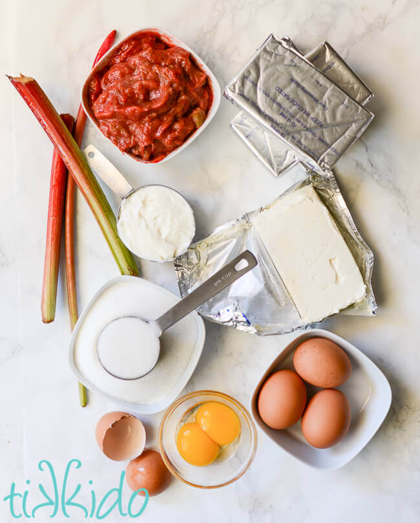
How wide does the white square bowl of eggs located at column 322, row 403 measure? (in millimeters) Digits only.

129

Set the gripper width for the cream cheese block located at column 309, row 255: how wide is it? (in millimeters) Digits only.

68

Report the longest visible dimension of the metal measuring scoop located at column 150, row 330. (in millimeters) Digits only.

177

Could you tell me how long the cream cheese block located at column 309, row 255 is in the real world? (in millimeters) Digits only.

118

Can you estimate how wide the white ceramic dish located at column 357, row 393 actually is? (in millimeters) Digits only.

119

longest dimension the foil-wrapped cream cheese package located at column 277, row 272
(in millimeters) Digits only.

182

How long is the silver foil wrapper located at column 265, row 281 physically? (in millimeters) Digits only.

183

